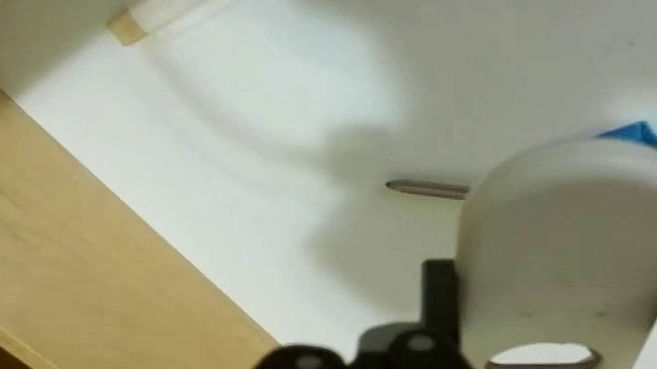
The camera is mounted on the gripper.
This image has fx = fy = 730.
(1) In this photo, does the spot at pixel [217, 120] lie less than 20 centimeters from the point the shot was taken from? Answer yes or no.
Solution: No.
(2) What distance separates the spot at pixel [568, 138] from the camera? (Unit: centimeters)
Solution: About 29.7 centimeters.
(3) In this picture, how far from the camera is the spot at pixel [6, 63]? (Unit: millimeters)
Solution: About 351 millimeters.
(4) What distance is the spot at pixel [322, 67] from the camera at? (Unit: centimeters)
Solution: About 30.7 centimeters.
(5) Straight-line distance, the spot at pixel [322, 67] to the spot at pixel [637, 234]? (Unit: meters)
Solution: About 0.189 meters.
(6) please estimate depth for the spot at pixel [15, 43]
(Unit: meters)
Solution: About 0.342 meters.
